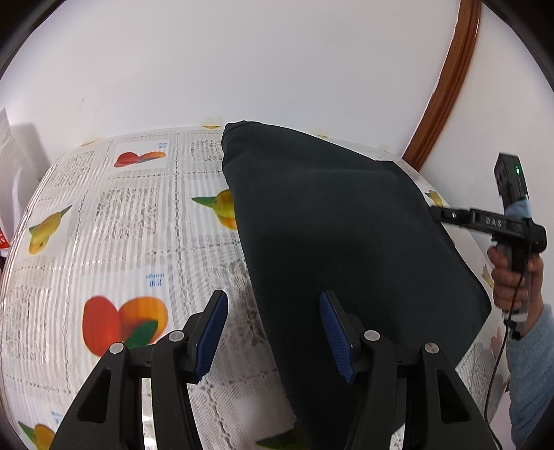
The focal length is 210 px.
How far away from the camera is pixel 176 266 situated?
17.4 centimetres

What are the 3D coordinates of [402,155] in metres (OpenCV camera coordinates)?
(0.442, -0.288, 0.591)

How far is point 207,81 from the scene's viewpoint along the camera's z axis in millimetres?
285

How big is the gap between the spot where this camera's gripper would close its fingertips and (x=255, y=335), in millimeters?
47

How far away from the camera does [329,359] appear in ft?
0.354

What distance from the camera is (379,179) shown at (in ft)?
0.749

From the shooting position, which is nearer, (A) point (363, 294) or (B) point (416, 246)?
(A) point (363, 294)

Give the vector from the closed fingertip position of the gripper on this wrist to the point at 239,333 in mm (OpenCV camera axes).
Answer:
(-26, 37, 19)

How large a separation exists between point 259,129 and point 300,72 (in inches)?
8.45

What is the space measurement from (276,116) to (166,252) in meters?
0.352

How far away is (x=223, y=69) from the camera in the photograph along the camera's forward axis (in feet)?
0.909

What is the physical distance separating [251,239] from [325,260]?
56 millimetres

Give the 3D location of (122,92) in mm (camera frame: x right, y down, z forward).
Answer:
(-264, -257, 231)

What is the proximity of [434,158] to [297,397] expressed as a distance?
30.21 inches

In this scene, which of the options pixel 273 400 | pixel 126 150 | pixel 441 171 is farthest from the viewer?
pixel 441 171

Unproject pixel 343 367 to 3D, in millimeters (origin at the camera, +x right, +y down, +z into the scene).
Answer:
(28, 51, 70)

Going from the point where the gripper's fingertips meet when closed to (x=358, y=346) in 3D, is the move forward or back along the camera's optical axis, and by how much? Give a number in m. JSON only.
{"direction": "back", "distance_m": 0.061}

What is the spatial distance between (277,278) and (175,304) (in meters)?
0.087

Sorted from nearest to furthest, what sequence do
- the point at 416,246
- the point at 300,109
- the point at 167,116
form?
1. the point at 416,246
2. the point at 167,116
3. the point at 300,109

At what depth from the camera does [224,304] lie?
0.369 feet

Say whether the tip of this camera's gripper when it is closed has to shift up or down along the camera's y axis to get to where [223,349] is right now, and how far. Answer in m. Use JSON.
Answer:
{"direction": "down", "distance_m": 0.046}

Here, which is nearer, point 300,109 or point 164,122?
point 164,122

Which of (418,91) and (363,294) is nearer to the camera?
(363,294)

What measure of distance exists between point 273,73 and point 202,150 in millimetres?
206

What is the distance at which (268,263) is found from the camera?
0.467 feet

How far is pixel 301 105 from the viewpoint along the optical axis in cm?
38.0

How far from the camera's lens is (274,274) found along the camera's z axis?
0.453ft
